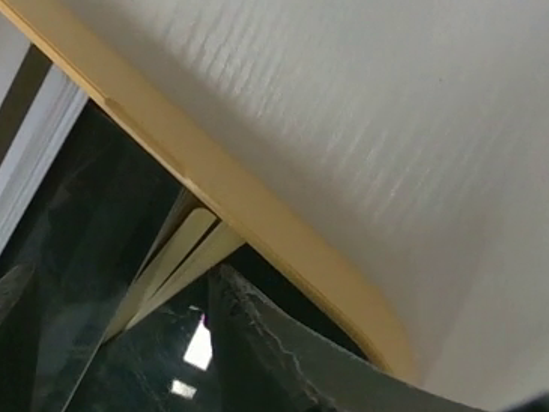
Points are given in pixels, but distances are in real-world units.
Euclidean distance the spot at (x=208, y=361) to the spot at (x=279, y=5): 9.2 centimeters
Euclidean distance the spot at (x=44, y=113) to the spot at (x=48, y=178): 1.7 centimeters
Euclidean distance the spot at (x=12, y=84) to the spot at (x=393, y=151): 9.9 centimeters
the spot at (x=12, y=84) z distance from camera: 16.2 centimeters
